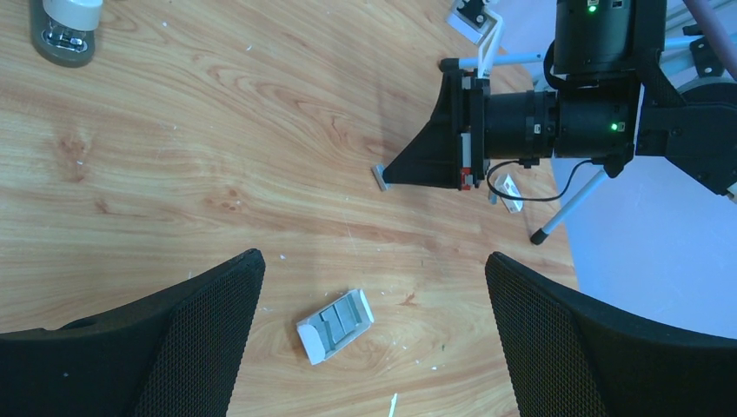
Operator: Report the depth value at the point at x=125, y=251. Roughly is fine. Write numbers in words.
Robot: Twenty-one centimetres.
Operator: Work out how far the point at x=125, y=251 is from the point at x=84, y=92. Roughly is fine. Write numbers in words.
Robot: Ten centimetres.
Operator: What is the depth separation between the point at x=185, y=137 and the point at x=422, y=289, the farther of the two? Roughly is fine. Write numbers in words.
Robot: Thirteen centimetres.
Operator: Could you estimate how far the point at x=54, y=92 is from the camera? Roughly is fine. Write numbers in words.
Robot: Twenty-one centimetres.
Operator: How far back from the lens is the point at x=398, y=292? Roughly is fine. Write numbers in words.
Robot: Thirty-six centimetres.
